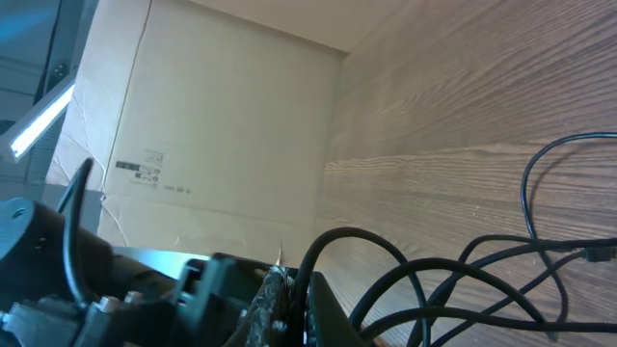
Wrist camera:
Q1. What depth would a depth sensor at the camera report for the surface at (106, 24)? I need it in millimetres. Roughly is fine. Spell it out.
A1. Nine hundred forty-eight millimetres.

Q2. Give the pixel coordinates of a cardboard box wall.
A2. (231, 125)

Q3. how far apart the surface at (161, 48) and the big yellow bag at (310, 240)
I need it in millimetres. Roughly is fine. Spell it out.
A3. Can't see any big yellow bag.

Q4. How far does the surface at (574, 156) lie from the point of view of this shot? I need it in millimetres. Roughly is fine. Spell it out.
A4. Three hundred six millimetres.

